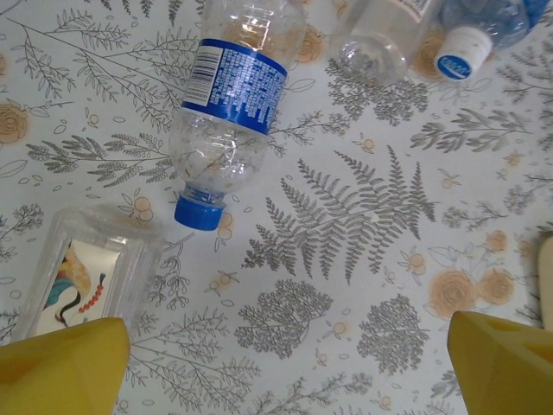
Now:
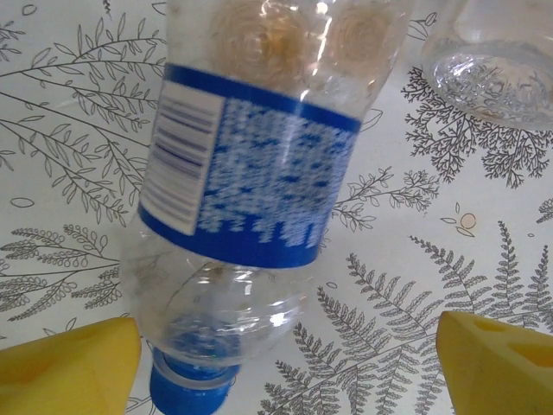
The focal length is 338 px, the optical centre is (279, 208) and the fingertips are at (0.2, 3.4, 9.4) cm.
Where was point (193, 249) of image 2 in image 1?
[206, 112]
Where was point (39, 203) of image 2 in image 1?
[128, 120]
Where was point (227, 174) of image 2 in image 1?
[222, 78]
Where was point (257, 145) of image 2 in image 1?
[234, 67]
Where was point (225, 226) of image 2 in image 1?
[221, 101]
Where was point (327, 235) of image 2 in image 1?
[286, 146]
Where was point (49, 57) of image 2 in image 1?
[142, 46]
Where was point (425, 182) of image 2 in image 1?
[341, 120]
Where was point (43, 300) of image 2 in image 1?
[123, 176]
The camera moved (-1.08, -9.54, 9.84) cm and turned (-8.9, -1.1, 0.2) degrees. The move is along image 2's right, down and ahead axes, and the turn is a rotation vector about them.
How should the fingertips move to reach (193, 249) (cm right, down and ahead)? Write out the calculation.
Match in image 1: (206, 112)
Lens distortion: small
Corrected for the turn = (206, 112) rotated by (8.9, 1.1, -0.2) degrees = (208, 53)
Shift in y = 53 - 249 = -196 px
Pixels from centre = 53 - 208 = -155 px
Depth = (focal length * move down - pixels from centre * move ahead) / shift = (338 * (-9.54) - (-155) * 9.84) / (-196) = (-3224.52 - (-1525.2)) / (-196) = -1699.32 / (-196) = 8.7 cm
Right of the camera = (x - centre x) * depth / focal length = (193 - 279) * 8.7 / 338 = -2.2 cm
Down from the camera = (y - centre y) * depth / focal length = (249 - 208) * 8.7 / 338 = 1.1 cm
From the fingertips = (right, down, depth) - fingertips = (-2.2, 1.1, 8.7) - (0.2, 3.4, 9.4) = (-2.4, -2.3, -0.7) cm
Would closing now pinch that exact spot? no
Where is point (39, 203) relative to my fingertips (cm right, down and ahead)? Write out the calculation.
Match in image 1: (128, 120)
Lens distortion: small
Corrected for the turn = (128, 120) rotated by (8.9, 1.1, -0.2) degrees = (127, 63)
Shift in y = 63 - 203 = -140 px
Pixels from centre = 63 - 208 = -145 px
Depth = (focal length * move down - pixels from centre * move ahead) / shift = (338 * (-9.54) - (-145) * 9.84) / (-140) = (-3224.52 - (-1426.8)) / (-140) = -1797.72 / (-140) = 12.8 cm
Right of the camera = (x - centre x) * depth / focal length = (39 - 279) * 12.8 / 338 = -9.1 cm
Down from the camera = (y - centre y) * depth / focal length = (203 - 208) * 12.8 / 338 = -0.2 cm
From the fingertips = (right, down, depth) - fingertips = (-9.1, -0.2, 12.8) - (0.2, 3.4, 9.4) = (-9.3, -3.6, 3.4) cm
Would closing now pinch that exact spot? no
